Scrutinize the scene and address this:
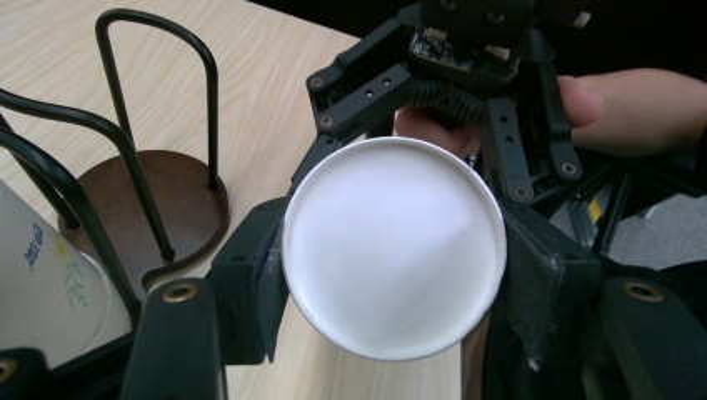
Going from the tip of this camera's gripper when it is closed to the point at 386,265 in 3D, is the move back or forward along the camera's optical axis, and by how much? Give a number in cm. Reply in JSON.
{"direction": "back", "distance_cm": 2.9}

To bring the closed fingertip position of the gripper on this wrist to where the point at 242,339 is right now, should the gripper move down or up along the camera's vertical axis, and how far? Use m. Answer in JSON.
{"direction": "down", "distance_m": 0.020}

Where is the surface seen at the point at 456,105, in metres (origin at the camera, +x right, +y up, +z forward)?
(0.047, 0.044, 0.167)

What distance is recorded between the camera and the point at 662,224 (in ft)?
4.661

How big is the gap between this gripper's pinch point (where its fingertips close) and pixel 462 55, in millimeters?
95

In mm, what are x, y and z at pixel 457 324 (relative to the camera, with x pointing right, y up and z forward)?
(23, -28, 82)

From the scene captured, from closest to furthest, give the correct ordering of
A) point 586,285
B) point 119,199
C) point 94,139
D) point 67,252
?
point 586,285 < point 67,252 < point 119,199 < point 94,139

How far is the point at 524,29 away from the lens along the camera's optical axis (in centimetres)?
14.6

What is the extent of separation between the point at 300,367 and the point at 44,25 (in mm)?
420

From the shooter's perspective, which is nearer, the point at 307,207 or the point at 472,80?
the point at 307,207

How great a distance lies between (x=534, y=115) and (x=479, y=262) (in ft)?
0.333

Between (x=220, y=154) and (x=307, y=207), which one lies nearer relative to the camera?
(x=307, y=207)

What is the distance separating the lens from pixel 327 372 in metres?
0.228

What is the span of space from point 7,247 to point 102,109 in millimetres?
253

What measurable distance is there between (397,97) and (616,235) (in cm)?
150.1

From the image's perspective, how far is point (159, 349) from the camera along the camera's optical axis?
0.178 feet

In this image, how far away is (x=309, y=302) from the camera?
0.084 meters

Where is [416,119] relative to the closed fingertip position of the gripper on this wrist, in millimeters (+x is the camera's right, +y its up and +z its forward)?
(23, 50, 74)

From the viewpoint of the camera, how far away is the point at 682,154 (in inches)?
14.55

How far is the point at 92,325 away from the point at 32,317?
0.035 metres

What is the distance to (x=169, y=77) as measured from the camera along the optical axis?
1.188ft

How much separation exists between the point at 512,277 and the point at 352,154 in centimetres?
4.8

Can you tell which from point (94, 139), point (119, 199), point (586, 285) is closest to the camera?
point (586, 285)

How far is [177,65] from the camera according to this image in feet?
1.234

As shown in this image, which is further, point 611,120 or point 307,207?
point 611,120

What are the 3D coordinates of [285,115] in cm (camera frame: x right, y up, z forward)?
(-6.9, 8.6, 36.8)

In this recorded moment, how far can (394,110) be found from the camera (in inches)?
6.66
